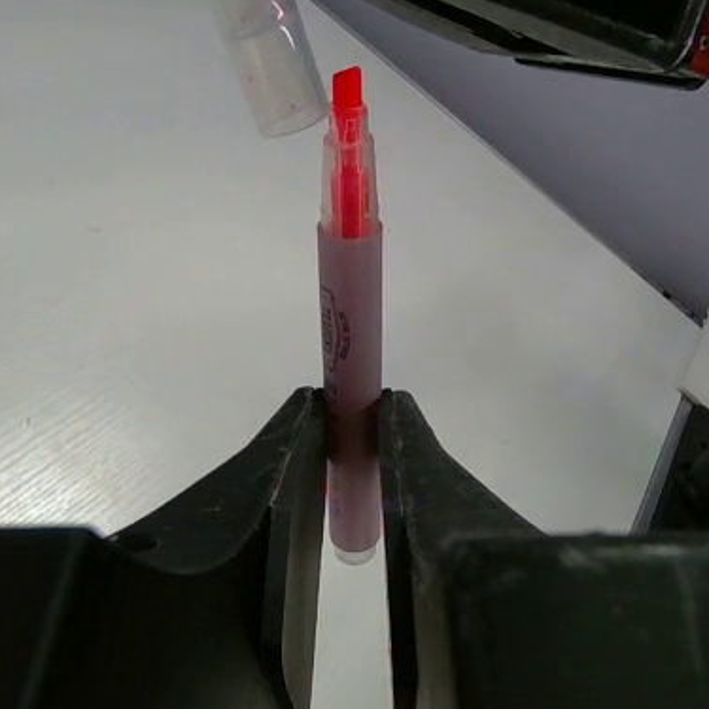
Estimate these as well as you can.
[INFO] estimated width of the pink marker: 1.0 centimetres
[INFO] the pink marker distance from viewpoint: 11.8 centimetres
